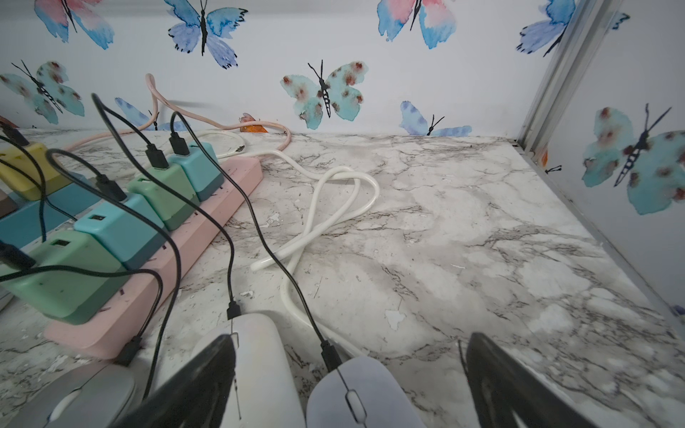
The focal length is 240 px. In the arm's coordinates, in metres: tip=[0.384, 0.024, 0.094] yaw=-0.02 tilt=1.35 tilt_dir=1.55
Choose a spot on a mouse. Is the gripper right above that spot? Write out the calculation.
Mouse: at (365, 398)
Where the gripper would land: (345, 396)
Offset right in the image ≈ 0.011 m
Offset up in the image ≈ -0.001 m
Image right, in the arm's axes = (cos(yaw), sin(yaw)) = (cos(-0.02), sin(-0.02)) = (1.000, -0.020)
Image up, in the arm's axes = (-sin(yaw), cos(yaw)) = (0.020, 1.000)
Move = offset right × image right + offset up × image up = 0.011 × (1.000, -0.020) + (-0.001) × (0.020, 1.000) = (0.011, -0.001) m
Target = tip + move = (0.384, 0.024) + (0.011, -0.001) = (0.395, 0.023) m
Length of the move = √(0.011² + (-0.001)²) = 0.011 m
Lined up (within 0.02 m)? 0.011 < 0.02, so yes
